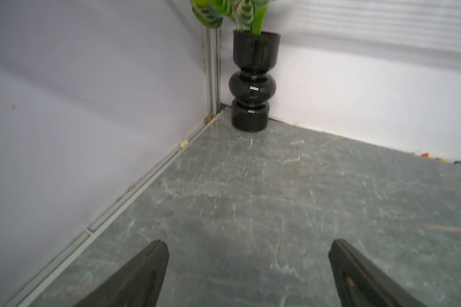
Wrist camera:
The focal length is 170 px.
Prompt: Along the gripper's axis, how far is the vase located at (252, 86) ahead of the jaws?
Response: The vase located at (252, 86): 30.1 cm.

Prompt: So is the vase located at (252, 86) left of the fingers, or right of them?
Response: Right.

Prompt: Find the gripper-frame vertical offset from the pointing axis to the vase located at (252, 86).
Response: You'd move 4.0 cm up.

